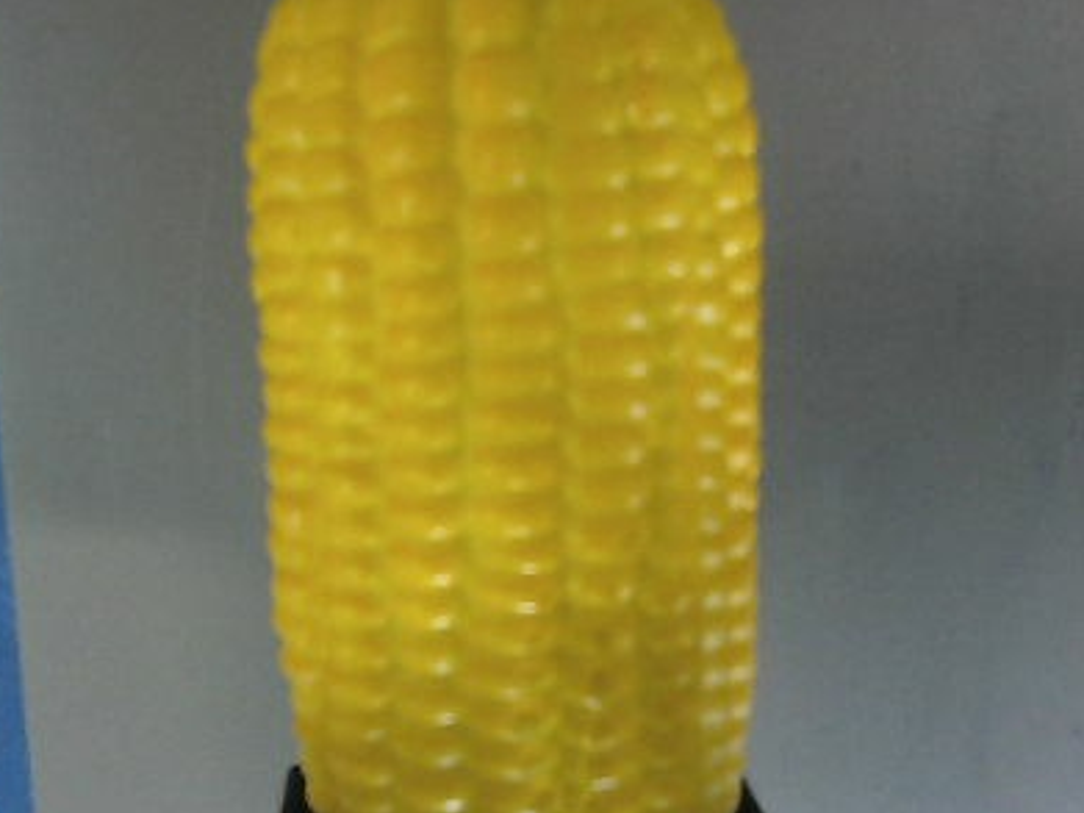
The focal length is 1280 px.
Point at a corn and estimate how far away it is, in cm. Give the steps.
Location: (503, 201)
Endpoints: (270, 480), (755, 480)
Apparent span = 755 - 270 = 485 px
Actual span ≈ 4.6 cm
Distance from the camera = focal length · actual span / apparent span = 1280 · 4.6 / 485 = 12.1 cm
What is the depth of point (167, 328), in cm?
20.4
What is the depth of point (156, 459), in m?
0.210
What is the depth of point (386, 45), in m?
0.113
